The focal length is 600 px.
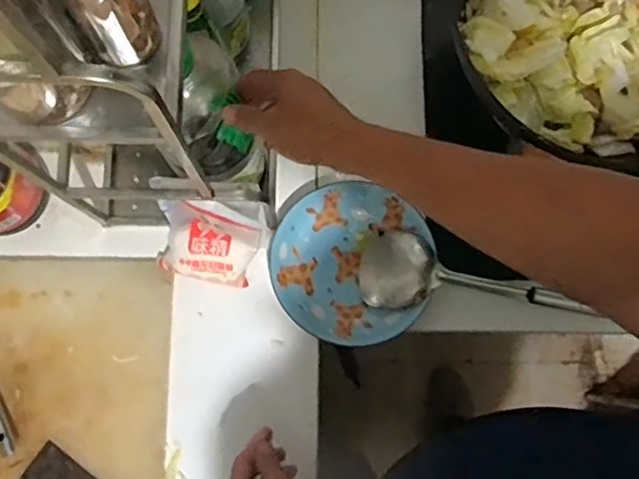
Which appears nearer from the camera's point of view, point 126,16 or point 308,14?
point 126,16

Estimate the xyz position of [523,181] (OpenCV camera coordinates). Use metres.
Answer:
(0.133, -0.038, 0.397)

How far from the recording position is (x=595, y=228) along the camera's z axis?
37.3 cm

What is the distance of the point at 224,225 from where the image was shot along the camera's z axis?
653 millimetres

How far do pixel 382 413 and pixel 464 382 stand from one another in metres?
0.211

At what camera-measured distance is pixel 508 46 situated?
25.52 inches

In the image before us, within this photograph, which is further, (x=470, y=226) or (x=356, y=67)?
(x=356, y=67)

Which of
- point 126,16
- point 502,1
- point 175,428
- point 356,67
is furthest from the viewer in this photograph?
point 356,67

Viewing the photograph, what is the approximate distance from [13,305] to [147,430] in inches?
8.64

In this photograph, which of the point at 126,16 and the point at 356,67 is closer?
the point at 126,16

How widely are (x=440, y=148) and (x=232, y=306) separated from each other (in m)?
0.403

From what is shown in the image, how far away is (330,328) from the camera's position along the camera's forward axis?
0.727 m

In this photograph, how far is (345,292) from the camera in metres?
0.744

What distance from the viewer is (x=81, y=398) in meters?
0.692

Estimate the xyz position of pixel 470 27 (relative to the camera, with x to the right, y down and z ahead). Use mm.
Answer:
(161, -226, 644)

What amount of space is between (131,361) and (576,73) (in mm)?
600

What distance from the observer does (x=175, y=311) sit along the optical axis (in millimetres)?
728

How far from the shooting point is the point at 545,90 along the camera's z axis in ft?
2.163

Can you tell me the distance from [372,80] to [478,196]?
43.5cm

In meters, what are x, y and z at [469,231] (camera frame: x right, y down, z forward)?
(0.108, -0.005, 0.439)

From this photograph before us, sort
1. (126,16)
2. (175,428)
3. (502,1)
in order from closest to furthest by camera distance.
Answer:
1. (126,16)
2. (502,1)
3. (175,428)

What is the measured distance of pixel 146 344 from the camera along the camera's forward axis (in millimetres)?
718

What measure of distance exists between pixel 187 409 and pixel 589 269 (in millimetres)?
508
